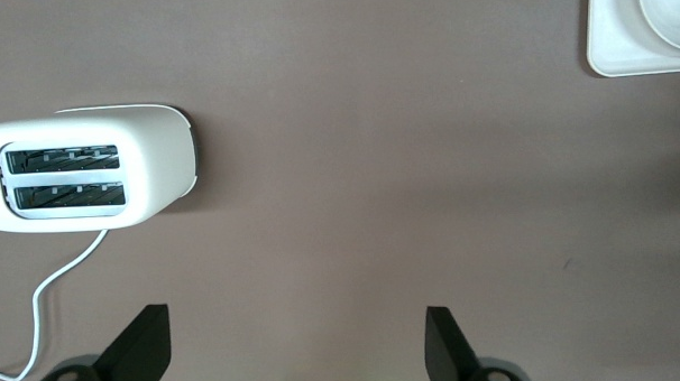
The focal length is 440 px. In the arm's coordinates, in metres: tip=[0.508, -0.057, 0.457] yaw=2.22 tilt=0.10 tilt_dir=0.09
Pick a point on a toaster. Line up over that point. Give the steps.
Toaster: at (80, 169)
Where the gripper would land: (334, 156)
Error right in the picture ≈ -0.283 m
Error up in the picture ≈ 0.010 m (as if seen from straight overhead; perspective puts the point's pixel below the landing spot)
Picture right, in the arm's axes = (cos(yaw), sin(yaw)) = (cos(2.22), sin(2.22)) = (-0.605, 0.797)
Picture up, in the arm's axes = (-sin(yaw), cos(yaw)) = (-0.797, -0.605)
Move = error right * picture right + error up * picture up = -0.283 * (-0.605, 0.797) + 0.010 * (-0.797, -0.605) = (0.163, -0.232) m
Goal = tip + move = (0.508, -0.057) + (0.163, -0.232) = (0.671, -0.289) m
Length of the move = sqrt(0.163^2 + (-0.232)^2) = 0.284 m
Already lined up (within 0.02 m)? 0.284 >= 0.02, so no
